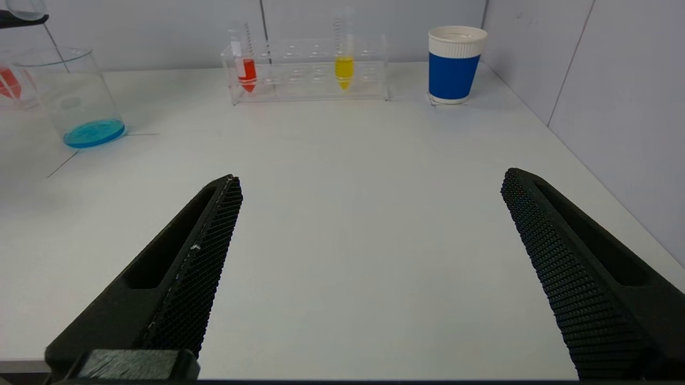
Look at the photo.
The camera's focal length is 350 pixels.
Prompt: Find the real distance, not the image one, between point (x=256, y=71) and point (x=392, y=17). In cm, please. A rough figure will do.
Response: It's about 28 cm.

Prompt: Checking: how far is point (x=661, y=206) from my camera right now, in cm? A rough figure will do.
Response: I'd estimate 28 cm.

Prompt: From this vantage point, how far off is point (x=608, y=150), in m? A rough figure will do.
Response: The camera is 0.34 m from point (x=608, y=150).

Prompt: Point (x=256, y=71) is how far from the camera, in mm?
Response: Maybe 519 mm.

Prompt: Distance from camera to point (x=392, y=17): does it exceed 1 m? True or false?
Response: False

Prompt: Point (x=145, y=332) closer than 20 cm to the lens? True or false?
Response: True

